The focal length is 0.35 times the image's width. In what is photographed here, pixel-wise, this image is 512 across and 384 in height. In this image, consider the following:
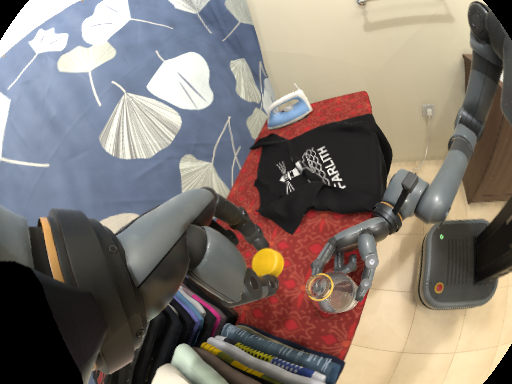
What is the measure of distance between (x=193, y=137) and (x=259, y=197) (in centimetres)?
37.2

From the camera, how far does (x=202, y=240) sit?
82 millimetres

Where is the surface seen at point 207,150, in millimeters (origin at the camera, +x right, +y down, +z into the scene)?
(-210, -180, 744)

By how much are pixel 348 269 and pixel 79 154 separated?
2.509 ft

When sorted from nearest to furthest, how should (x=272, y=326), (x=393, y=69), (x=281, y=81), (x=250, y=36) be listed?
1. (x=272, y=326)
2. (x=393, y=69)
3. (x=250, y=36)
4. (x=281, y=81)

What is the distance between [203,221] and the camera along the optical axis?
0.326 ft

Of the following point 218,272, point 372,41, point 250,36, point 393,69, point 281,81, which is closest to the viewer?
point 218,272

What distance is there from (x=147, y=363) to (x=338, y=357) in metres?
0.362

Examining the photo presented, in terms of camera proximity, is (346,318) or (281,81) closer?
(346,318)

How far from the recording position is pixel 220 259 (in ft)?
0.273

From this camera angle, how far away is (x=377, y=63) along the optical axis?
0.600 metres

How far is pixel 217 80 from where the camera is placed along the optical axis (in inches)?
30.49

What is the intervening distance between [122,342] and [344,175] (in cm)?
52.2

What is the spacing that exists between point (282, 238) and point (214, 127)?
0.570 m

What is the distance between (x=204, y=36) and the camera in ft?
2.288

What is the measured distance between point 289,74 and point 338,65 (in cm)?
29.6

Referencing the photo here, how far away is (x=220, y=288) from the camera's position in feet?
0.279

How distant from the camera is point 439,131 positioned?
67.0cm

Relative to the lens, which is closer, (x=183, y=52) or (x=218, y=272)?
(x=218, y=272)

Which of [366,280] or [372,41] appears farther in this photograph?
[372,41]

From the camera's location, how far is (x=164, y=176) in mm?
596

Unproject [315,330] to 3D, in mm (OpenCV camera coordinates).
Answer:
(124, 288, 281)

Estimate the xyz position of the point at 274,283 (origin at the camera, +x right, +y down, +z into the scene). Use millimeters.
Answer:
(16, 77, 137)
